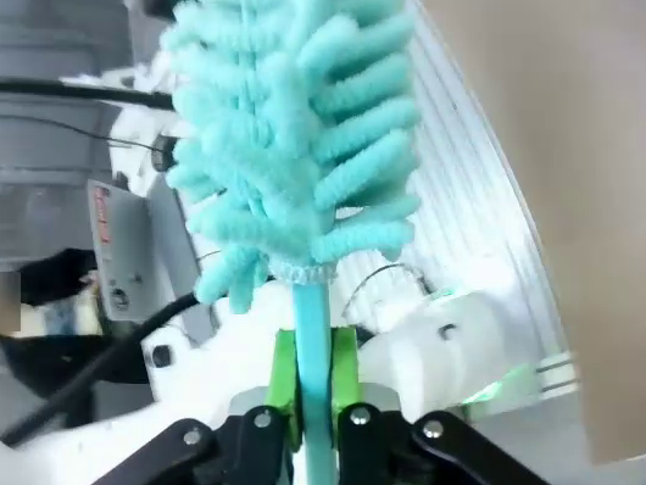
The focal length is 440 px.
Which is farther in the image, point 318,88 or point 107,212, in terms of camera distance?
point 107,212

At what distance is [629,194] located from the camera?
365 mm

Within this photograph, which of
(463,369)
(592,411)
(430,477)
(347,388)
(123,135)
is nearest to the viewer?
(430,477)

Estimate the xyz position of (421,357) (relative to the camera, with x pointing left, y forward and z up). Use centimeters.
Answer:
(-10.3, 44.3, -12.0)

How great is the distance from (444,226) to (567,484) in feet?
3.555

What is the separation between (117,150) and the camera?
1253 millimetres

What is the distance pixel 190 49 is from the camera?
0.105 meters

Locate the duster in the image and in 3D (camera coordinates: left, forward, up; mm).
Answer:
[296, 117], at (6, 97, 28)

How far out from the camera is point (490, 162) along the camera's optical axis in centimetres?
58.7

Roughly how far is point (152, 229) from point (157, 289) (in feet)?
0.523

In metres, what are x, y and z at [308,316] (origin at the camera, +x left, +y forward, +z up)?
(0.004, 0.116, -0.020)

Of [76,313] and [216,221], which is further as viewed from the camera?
[76,313]

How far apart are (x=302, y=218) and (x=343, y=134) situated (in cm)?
2.2

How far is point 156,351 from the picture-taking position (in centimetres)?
109.3

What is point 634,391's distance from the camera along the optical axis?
360 mm

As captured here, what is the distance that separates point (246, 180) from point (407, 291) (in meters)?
0.615

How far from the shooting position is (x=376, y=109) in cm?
10.2

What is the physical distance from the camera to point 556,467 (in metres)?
1.136
